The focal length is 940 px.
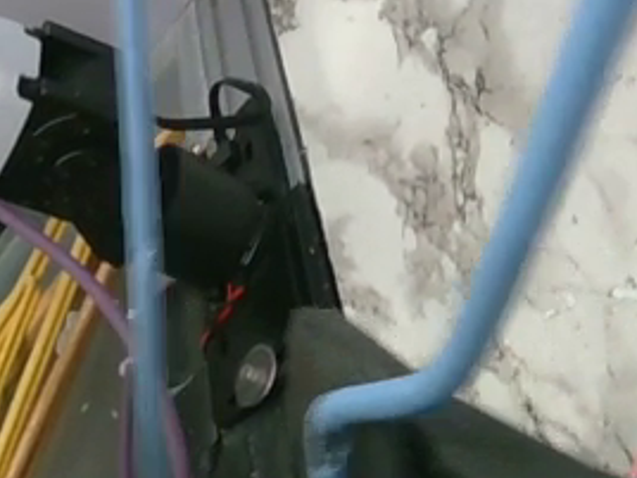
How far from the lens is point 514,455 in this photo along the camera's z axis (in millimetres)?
91

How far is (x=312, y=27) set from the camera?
0.541m

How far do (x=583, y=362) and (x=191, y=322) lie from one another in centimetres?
24.7

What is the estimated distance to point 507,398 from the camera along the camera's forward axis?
0.327 m

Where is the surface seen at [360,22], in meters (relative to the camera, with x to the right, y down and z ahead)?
(0.021, -0.114, 0.501)

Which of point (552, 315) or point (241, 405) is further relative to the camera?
point (241, 405)

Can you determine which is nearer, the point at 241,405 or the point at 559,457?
the point at 559,457

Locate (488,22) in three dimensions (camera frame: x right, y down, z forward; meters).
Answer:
(0.071, -0.092, 0.414)

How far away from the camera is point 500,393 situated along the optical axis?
330 millimetres

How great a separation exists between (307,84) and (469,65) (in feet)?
0.419

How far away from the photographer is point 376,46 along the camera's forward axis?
0.479m

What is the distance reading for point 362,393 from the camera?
10.7cm

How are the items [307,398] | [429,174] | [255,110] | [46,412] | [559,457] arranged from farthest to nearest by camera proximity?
[46,412] → [255,110] → [429,174] → [307,398] → [559,457]

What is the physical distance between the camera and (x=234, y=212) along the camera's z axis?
464 mm

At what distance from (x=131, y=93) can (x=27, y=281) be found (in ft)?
0.951

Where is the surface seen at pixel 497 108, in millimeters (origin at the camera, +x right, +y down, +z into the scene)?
(70, -52, 389)

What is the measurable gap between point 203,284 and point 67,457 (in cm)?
17.6

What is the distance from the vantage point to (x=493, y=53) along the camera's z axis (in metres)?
0.405

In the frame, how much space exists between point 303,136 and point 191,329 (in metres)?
0.119

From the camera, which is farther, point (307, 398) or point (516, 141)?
point (516, 141)

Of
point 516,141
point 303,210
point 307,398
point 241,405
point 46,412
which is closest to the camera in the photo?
point 307,398

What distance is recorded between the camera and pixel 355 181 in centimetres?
44.7

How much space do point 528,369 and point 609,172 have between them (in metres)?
0.071
